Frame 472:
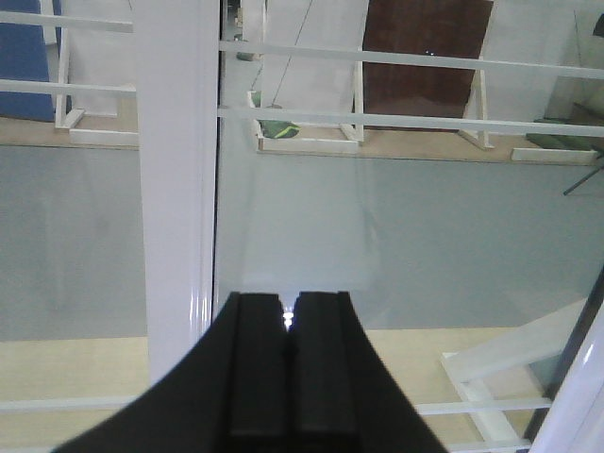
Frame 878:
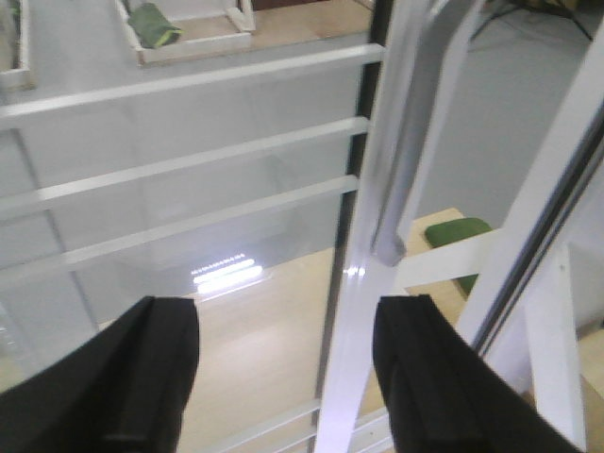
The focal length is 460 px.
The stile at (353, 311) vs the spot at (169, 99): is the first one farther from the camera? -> yes
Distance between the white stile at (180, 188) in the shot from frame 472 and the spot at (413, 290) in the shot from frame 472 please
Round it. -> ~0.36m
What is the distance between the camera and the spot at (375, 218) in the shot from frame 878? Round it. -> The camera is 0.51m from the spot at (375, 218) in the shot from frame 878.
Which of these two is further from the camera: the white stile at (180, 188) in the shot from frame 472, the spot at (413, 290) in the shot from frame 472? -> The spot at (413, 290) in the shot from frame 472 is more distant.
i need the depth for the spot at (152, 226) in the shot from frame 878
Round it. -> Close to 0.40m.
